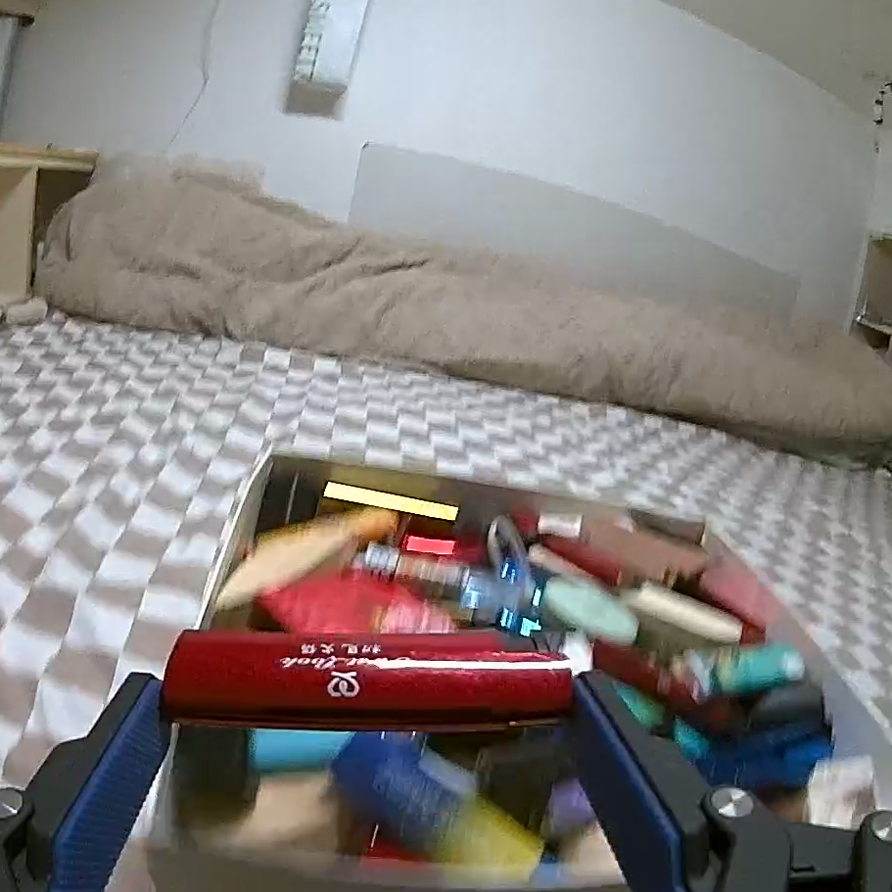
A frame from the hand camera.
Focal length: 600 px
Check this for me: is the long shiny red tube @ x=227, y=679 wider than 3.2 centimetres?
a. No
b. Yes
a
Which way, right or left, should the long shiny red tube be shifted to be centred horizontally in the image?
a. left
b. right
b
